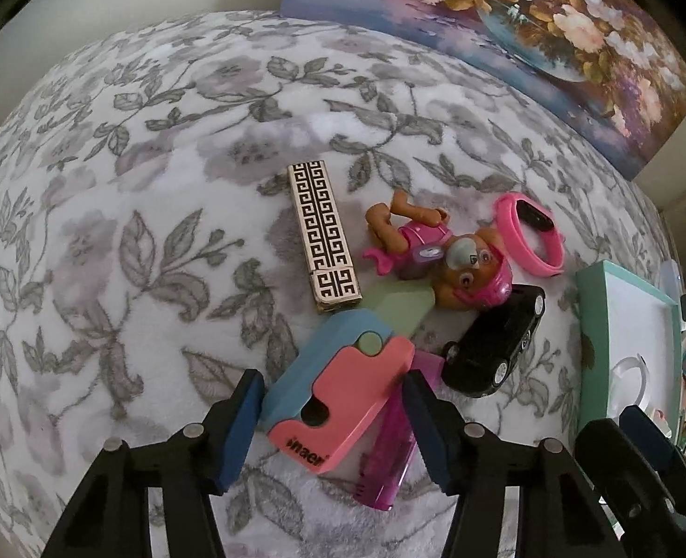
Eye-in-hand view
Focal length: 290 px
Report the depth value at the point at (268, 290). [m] around 0.136 m
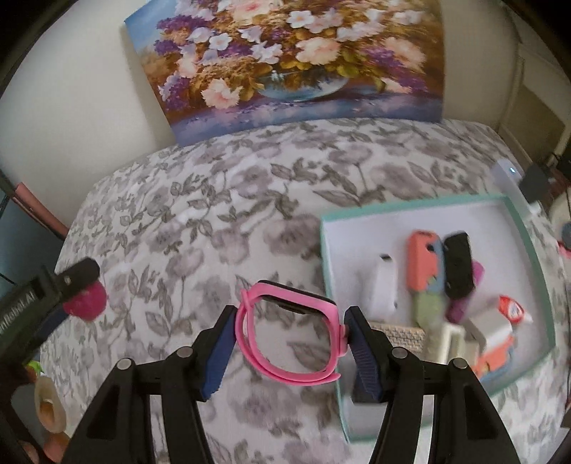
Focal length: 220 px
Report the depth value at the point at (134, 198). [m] around 0.400 m
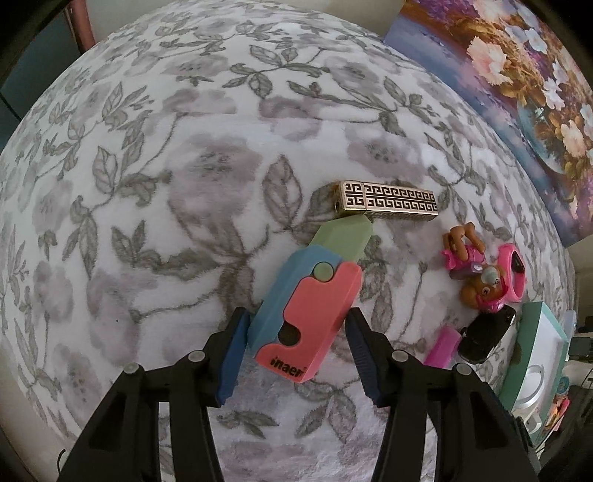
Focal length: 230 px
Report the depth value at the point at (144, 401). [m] around 0.055 m
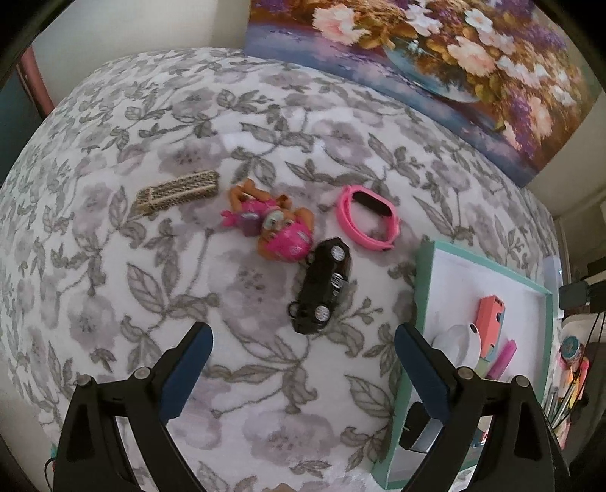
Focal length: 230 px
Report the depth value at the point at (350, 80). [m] around 0.287 m
